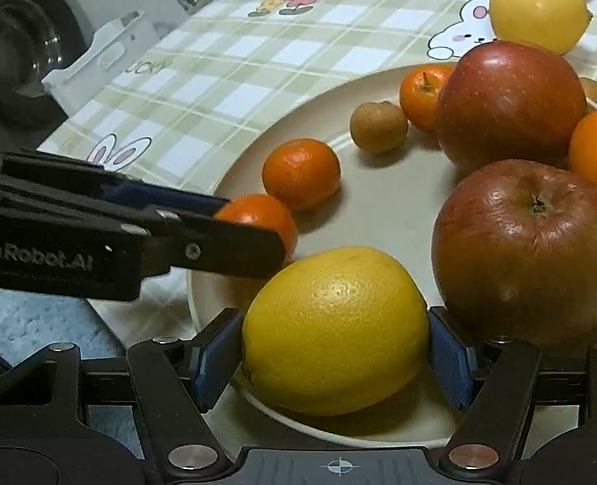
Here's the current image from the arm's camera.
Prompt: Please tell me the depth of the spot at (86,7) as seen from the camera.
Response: 137.2 cm

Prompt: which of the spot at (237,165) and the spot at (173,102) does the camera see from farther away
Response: the spot at (173,102)

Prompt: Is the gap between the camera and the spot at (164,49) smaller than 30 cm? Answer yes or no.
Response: no

